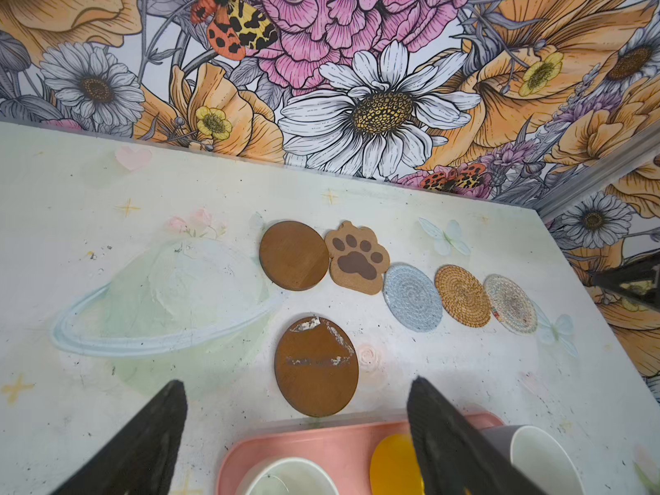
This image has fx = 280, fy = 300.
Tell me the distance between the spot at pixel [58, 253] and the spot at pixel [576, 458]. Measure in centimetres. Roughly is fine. ~74 centimetres
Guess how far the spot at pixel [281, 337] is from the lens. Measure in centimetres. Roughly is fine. It's 36 centimetres away.
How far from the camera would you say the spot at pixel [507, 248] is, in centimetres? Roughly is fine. I'd say 65 centimetres.
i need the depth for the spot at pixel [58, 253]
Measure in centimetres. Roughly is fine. It's 30 centimetres away.
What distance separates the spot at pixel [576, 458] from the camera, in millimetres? It's about 449 millimetres away.
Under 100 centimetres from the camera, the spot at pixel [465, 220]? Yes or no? yes
